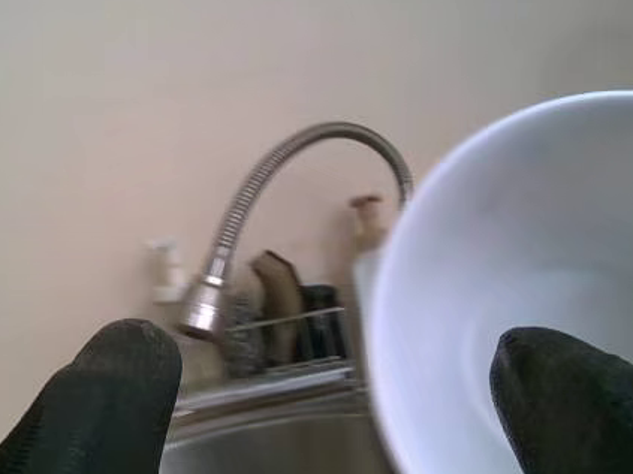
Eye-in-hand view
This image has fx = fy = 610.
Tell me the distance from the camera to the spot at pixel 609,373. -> about 0.075 metres
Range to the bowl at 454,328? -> about 0.181 metres
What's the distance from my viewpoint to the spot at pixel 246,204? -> about 0.450 metres
